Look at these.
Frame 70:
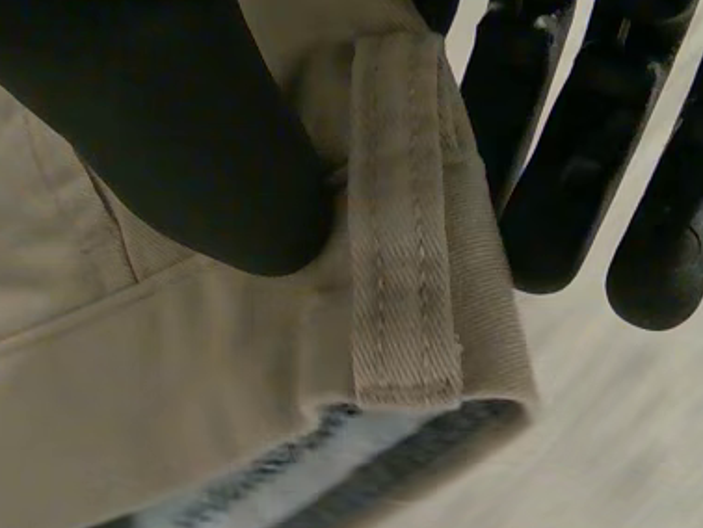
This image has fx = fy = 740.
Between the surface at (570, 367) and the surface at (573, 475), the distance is 8.4 cm.
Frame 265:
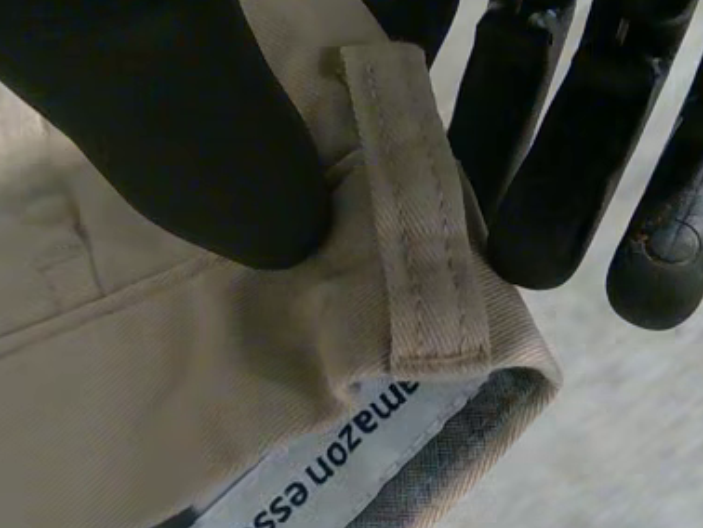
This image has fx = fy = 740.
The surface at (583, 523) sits 48.9 cm from the camera.
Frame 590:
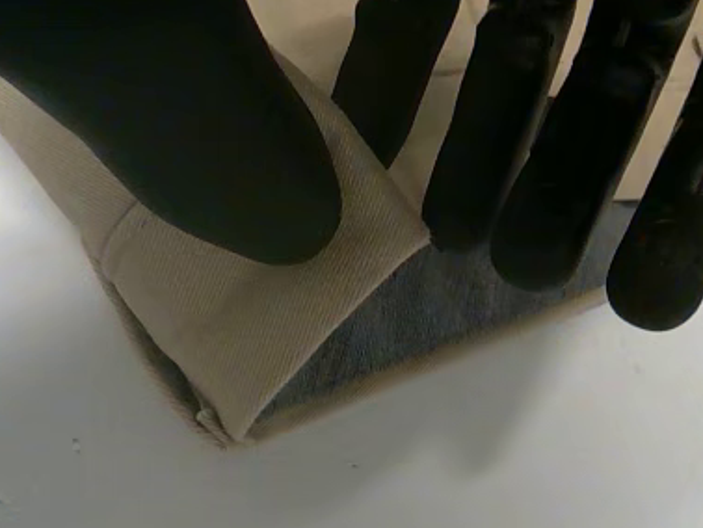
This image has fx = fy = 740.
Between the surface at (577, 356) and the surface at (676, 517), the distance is 4.7 cm.
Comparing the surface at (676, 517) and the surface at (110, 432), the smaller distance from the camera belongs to the surface at (110, 432).
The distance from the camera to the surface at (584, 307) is 19.2 cm.
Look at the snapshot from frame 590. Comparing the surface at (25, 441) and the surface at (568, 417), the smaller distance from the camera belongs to the surface at (25, 441).
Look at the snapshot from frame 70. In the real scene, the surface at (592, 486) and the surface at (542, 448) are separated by 4.7 cm, point to point.
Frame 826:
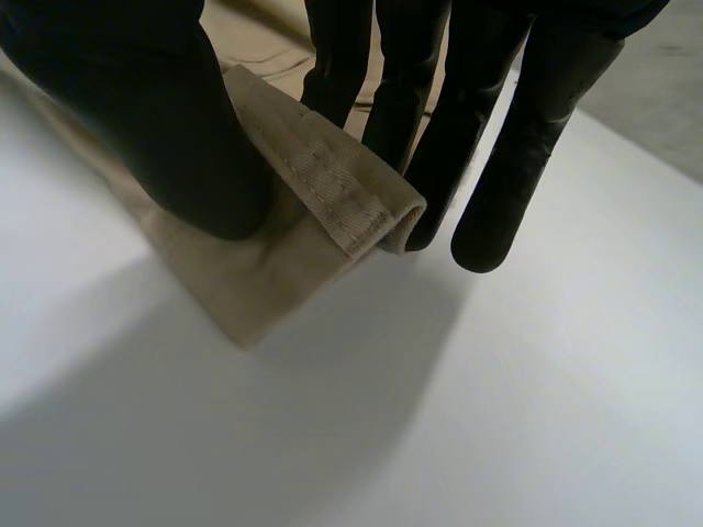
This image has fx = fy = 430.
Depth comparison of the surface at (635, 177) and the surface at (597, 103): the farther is the surface at (597, 103).
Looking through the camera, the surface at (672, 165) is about 57.2 cm away.
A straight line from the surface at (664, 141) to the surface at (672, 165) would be 3.5 cm long.
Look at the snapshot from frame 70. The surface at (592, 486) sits 53.3 cm from the camera.
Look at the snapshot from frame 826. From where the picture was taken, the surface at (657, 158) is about 57.6 cm away.
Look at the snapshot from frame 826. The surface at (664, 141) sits 56.5 cm from the camera.
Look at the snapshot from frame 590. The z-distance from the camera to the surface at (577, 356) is 18.4 cm.
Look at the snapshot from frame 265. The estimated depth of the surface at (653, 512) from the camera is 47.8 cm.
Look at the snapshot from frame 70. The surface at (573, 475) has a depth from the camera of 53.9 cm.
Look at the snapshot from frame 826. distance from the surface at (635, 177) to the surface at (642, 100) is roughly 20.3 cm
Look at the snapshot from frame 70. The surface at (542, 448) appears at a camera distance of 55.2 cm.
